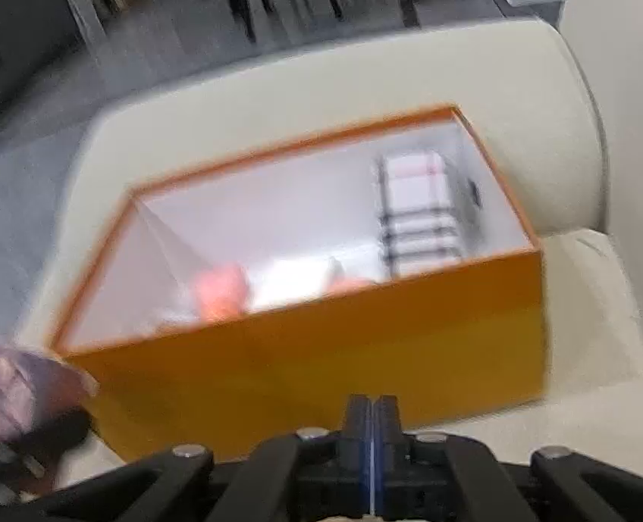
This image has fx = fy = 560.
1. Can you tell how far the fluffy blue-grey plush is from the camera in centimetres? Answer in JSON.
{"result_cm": null}
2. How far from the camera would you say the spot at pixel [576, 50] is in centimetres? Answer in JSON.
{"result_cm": 52.3}
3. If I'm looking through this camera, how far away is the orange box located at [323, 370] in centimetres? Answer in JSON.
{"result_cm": 30.1}
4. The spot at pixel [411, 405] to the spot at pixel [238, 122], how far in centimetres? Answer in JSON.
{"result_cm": 37.7}
